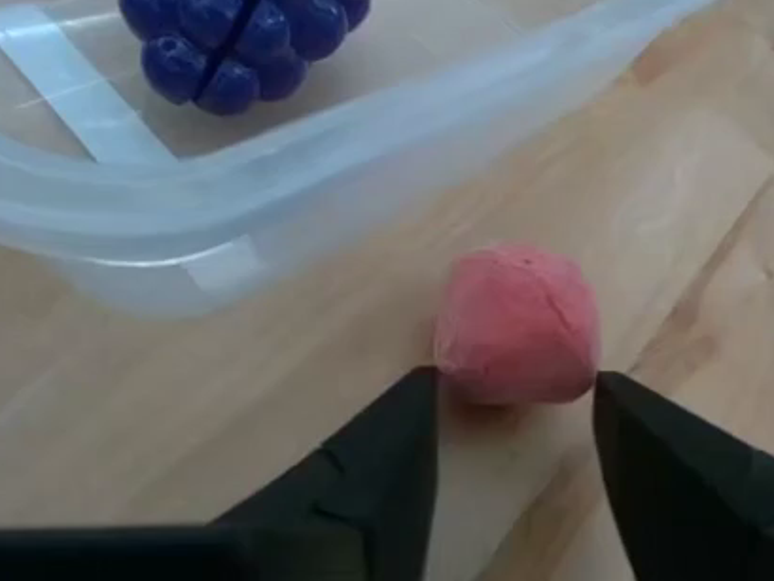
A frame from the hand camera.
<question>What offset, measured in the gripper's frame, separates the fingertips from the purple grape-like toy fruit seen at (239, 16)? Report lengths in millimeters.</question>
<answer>50mm to the left, 65mm up, 23mm forward</answer>
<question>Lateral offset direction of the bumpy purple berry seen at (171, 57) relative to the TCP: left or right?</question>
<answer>left</answer>
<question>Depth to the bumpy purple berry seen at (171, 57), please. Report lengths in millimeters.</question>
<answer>111mm</answer>
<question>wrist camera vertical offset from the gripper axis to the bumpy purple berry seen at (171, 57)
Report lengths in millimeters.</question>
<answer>58mm up</answer>
